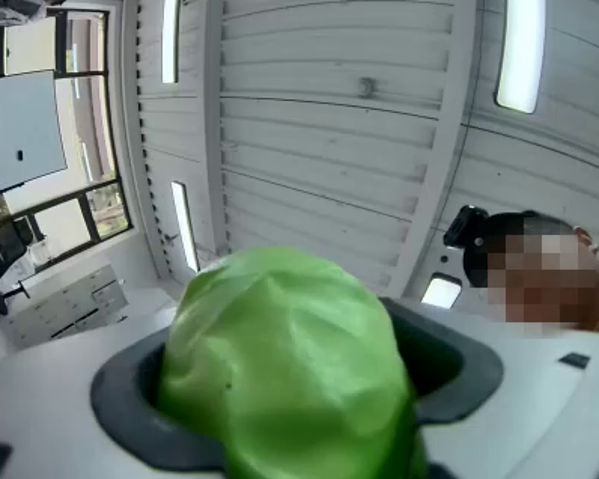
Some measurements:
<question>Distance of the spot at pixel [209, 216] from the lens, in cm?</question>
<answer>Approximately 238.7cm</answer>
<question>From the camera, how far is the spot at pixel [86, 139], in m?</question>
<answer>Approximately 2.419m</answer>
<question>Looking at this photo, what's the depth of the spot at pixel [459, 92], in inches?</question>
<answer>Approximately 37.8in</answer>
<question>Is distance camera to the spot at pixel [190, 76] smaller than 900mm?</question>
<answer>No</answer>
